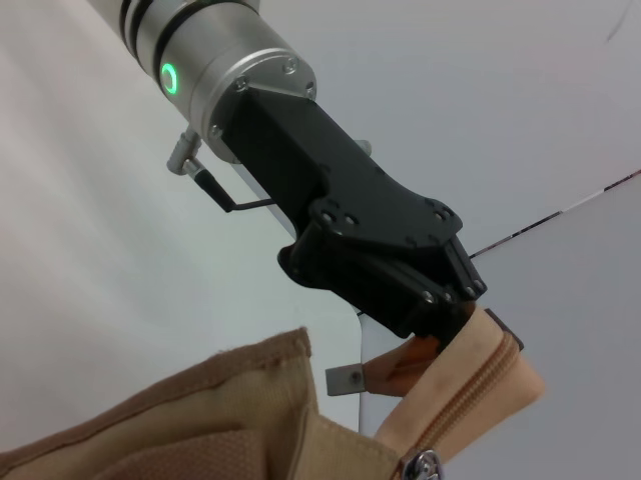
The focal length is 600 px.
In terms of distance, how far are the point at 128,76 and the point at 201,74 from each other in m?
0.41

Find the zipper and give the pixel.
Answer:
[471,384]

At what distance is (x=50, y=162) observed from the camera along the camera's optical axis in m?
0.45

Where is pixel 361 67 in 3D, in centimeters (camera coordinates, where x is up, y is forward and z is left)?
(18.4, 64.2, -3.6)

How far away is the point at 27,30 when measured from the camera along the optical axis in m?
0.50

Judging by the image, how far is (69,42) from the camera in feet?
1.76

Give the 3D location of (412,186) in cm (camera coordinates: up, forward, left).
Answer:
(6.4, 70.6, -9.9)

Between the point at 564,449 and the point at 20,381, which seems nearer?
the point at 20,381

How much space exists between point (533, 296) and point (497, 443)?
0.537 feet

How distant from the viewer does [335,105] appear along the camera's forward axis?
2.191 feet

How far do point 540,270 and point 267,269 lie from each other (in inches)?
11.42

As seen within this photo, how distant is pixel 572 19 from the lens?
590mm

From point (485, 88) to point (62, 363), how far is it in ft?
1.57

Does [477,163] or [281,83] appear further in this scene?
[477,163]

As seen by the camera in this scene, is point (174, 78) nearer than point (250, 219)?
Yes

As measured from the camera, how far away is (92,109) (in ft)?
1.70

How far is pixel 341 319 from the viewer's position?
0.73 meters

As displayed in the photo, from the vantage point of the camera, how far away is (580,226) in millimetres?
656
